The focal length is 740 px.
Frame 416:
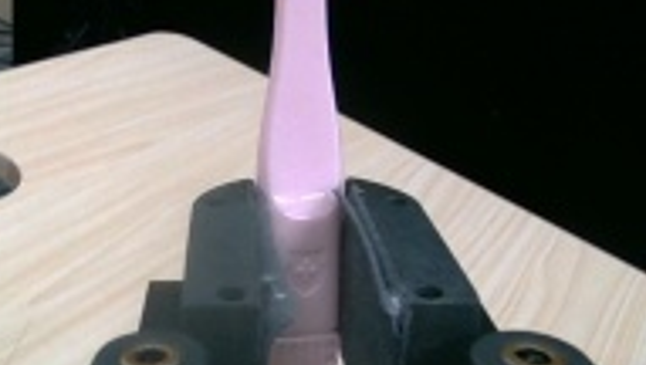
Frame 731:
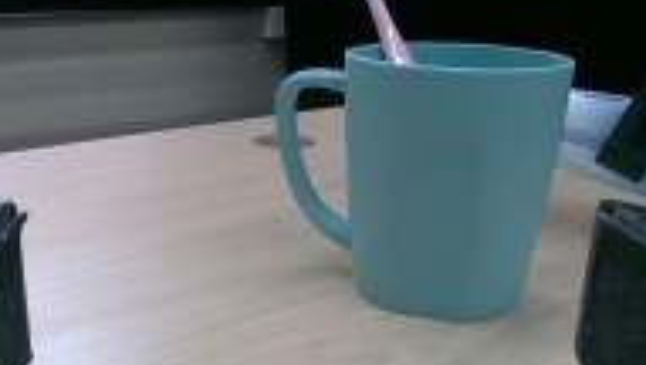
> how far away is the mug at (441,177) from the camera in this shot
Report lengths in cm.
27.6 centimetres.
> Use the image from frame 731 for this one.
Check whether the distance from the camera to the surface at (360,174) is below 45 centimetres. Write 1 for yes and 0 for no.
1
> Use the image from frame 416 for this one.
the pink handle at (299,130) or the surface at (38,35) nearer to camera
The pink handle at (299,130).
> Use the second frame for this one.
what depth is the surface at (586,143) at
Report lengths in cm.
38.3 centimetres.
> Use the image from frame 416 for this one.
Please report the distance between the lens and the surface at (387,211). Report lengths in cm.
8.9 centimetres.
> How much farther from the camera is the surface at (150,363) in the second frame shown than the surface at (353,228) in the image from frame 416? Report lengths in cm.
16.5 centimetres.
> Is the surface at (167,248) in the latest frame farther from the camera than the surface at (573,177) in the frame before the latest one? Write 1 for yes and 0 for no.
0
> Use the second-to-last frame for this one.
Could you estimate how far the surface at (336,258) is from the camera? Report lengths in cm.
9.3 centimetres.
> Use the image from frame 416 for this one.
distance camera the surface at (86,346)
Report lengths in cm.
28.2 centimetres.
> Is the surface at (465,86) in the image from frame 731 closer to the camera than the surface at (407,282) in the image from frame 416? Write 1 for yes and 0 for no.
0
